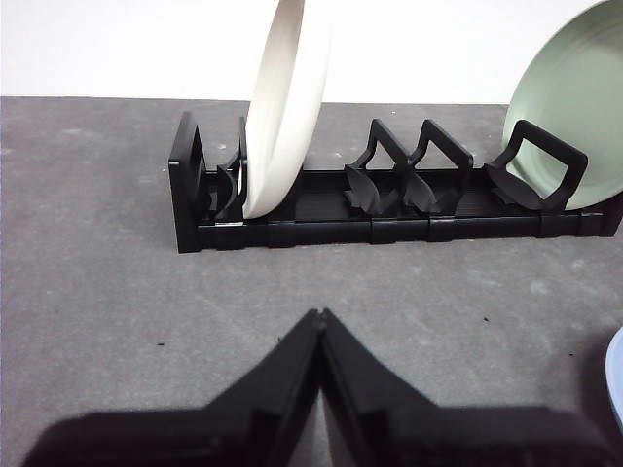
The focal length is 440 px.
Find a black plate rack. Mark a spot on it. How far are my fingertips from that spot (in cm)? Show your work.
Where the fingertips would meet: at (322, 340), depth ≈ 12.3 cm
Black plate rack: at (403, 203), depth ≈ 42.0 cm
Forward = object depth - fingertip depth = 42.0 - 12.3 = 29.7 cm
Right of the fingertips ≈ 8.0 cm
Down from the fingertips ≈ -5.8 cm
Distance = sqrt(forward^2 + right^2 + down^2) = sqrt(29.7^2 + 8.0^2 + (-5.8)^2) = 31.3 cm
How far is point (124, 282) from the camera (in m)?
0.319
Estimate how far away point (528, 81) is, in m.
0.478
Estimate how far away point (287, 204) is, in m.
0.365
